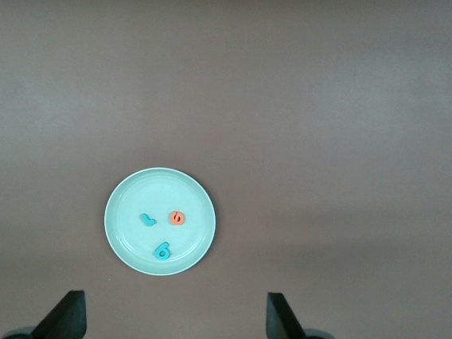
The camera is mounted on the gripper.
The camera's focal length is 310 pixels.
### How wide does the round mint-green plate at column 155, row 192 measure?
around 0.198 m

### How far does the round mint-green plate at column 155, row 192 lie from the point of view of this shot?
around 0.562 m

